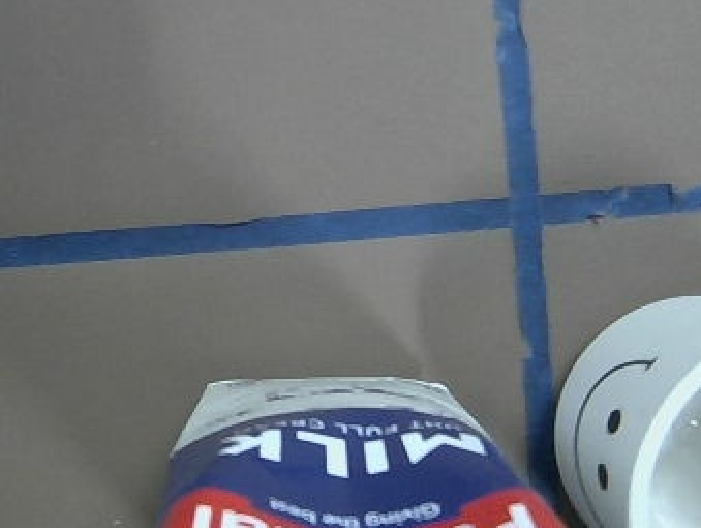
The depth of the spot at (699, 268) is 31.1 cm.
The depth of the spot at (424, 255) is 30.4 cm.
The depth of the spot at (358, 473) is 17.8 cm.
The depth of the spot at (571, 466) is 28.6 cm.
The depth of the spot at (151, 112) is 29.7 cm.
